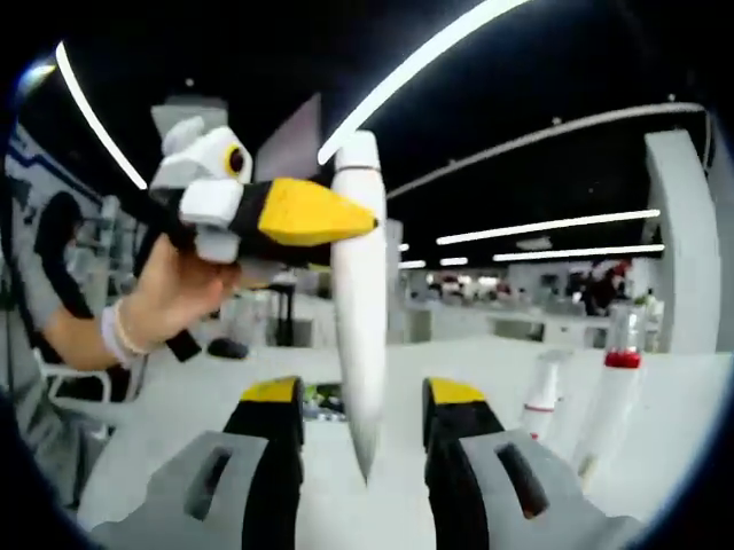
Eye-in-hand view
checking depth order, the surface at column 455, row 426 or the surface at column 392, row 352 nearer the camera?
a) the surface at column 392, row 352
b) the surface at column 455, row 426

b

How far is the surface at column 282, row 193 from where the picture was taken?
a) 0.051 metres
b) 0.096 metres

b

How far is the surface at column 296, row 144 from where the picture was taken?
a) 1.608 metres
b) 0.825 metres

b

Tell me the distance between the camera and the surface at column 544, row 407.
a) 0.033 metres
b) 0.133 metres
c) 0.083 metres
d) 0.052 metres

b

The surface at column 178, row 368 or the surface at column 465, row 88: which one is farther away from the camera?
a) the surface at column 178, row 368
b) the surface at column 465, row 88

b

The surface at column 178, row 368 to the surface at column 465, row 88, how far?
a) 2.746 metres
b) 5.210 metres

a

